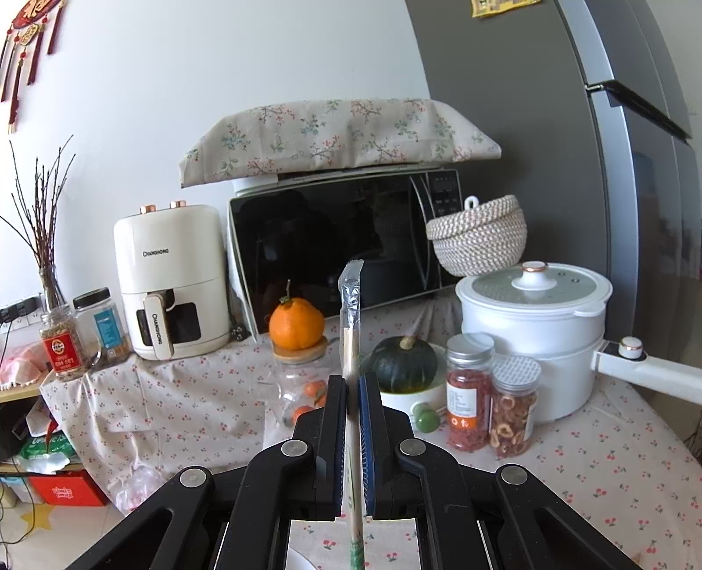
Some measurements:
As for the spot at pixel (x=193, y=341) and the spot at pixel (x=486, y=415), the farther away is the spot at pixel (x=193, y=341).
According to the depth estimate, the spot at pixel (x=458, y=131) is 561 millimetres from the camera.
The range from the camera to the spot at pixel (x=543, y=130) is 543 millimetres.
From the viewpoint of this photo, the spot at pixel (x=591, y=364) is 337 millimetres away.
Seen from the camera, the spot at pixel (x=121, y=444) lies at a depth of 507 millimetres.
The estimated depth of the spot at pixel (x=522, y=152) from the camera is 621 millimetres.
